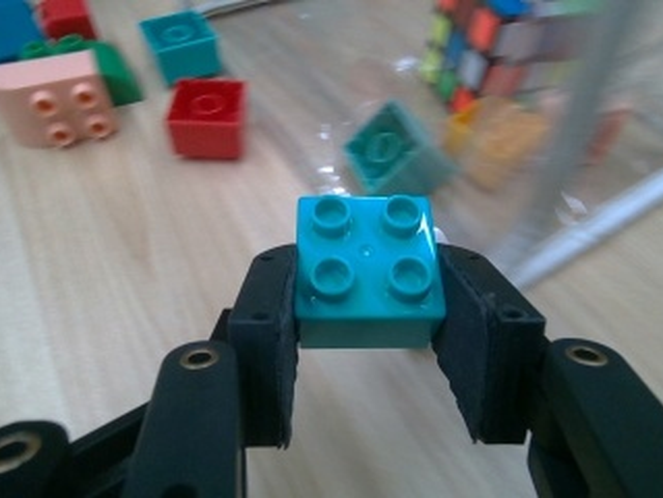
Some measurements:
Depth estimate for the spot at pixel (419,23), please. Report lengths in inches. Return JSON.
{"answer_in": 11.5}
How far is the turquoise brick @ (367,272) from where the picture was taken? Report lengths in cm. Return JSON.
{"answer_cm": 9.6}
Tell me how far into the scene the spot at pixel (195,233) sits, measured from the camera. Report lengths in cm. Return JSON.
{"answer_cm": 18.4}
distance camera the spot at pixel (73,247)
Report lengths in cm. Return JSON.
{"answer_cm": 17.7}
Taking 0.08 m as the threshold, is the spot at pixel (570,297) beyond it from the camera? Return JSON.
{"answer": true}
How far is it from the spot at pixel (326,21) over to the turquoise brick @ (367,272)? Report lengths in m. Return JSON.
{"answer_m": 0.244}
